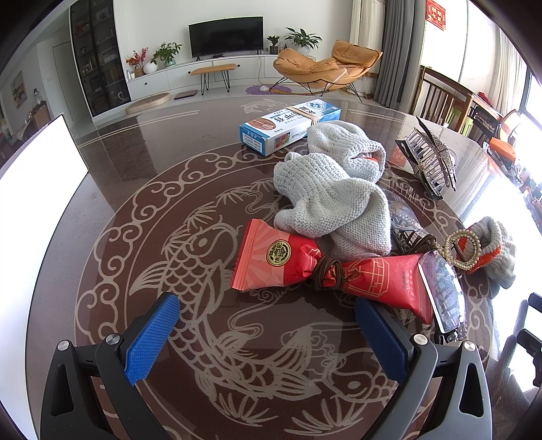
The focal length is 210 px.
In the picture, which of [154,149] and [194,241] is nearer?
[194,241]

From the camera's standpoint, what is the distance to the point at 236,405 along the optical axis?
8.3 centimetres

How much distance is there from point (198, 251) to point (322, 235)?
83 mm

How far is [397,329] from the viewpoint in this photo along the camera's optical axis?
0.068 m

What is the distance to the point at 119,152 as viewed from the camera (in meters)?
0.238

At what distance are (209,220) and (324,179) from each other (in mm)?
90

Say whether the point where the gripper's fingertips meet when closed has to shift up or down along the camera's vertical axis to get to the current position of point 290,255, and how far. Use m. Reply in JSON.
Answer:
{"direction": "up", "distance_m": 0.024}

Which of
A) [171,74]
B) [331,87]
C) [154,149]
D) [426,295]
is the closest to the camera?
[426,295]

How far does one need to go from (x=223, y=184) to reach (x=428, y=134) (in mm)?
231

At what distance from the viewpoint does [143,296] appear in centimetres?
11.9

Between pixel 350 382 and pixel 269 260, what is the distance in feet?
0.280

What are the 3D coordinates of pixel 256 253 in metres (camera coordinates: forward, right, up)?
(0.110, -0.005, -0.010)

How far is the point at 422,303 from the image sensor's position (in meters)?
0.080

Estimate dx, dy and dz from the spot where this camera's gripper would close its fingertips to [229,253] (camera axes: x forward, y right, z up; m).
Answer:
(0.009, -0.024, 0.022)

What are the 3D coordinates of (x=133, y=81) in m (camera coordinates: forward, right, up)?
(1.778, -1.743, 2.033)

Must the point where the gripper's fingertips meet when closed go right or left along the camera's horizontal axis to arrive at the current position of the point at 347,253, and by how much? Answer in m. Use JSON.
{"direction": "right", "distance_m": 0.045}

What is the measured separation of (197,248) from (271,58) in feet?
8.715

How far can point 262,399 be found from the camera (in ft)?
0.279

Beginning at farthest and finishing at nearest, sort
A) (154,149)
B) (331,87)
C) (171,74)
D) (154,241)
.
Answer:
1. (171,74)
2. (331,87)
3. (154,149)
4. (154,241)

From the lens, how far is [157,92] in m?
1.986

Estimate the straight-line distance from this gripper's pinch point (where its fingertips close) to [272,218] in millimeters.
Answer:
54

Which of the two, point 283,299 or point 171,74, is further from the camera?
point 171,74

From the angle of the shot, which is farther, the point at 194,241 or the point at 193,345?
the point at 194,241

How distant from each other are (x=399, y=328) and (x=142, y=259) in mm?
164

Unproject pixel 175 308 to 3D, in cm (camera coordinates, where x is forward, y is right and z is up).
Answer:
(10.8, -5.2, -4.2)

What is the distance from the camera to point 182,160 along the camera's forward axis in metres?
0.208

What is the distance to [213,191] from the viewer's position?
17.6 centimetres
